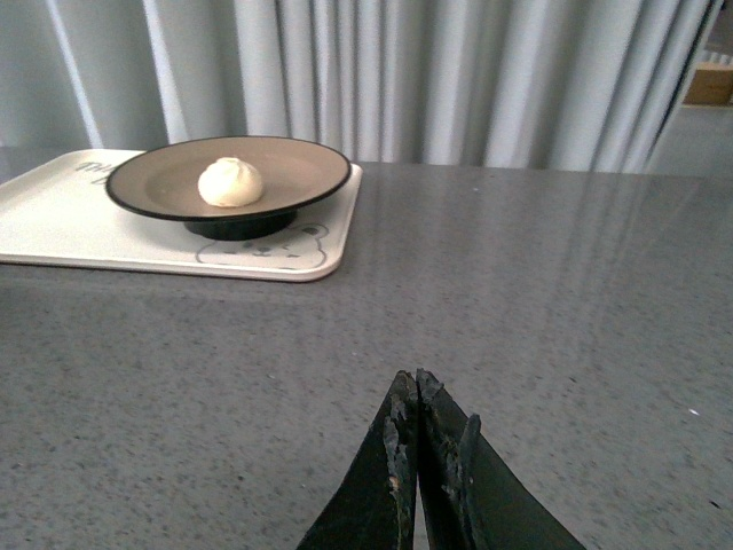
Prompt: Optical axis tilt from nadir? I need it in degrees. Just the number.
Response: 59

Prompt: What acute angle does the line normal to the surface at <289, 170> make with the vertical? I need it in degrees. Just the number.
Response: 19

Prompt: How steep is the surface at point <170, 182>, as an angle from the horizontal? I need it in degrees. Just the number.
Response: 24

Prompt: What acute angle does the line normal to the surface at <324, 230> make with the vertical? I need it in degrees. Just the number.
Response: 1

